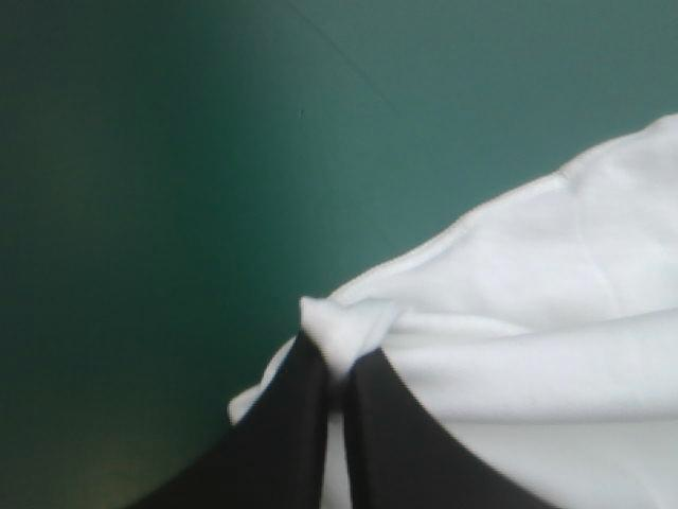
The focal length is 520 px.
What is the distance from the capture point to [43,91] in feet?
0.816

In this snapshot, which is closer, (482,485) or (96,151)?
(482,485)

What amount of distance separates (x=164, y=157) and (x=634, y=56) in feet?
0.731

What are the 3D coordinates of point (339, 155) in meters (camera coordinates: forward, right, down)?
(0.239, 0.002, -0.033)

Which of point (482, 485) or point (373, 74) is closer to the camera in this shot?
point (482, 485)

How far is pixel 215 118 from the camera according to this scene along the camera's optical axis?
242 millimetres

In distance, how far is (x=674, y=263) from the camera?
0.632ft

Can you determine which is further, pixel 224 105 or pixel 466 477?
pixel 224 105

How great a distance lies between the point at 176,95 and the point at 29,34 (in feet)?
0.273

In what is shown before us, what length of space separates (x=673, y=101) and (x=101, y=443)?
285mm

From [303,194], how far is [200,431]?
0.104 m

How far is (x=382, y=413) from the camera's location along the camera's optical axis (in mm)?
81

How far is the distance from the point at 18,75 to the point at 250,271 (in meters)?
0.150

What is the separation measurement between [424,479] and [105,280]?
191 millimetres

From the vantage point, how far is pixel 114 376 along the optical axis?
21.0 cm

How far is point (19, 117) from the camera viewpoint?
0.806 feet

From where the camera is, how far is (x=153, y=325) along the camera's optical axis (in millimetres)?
215

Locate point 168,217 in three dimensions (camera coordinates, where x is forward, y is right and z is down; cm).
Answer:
(22.8, -7.2, -0.5)

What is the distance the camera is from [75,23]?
0.259 meters

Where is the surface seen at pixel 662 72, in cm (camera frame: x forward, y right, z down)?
(24.6, 15.2, -7.3)

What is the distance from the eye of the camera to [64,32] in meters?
0.258
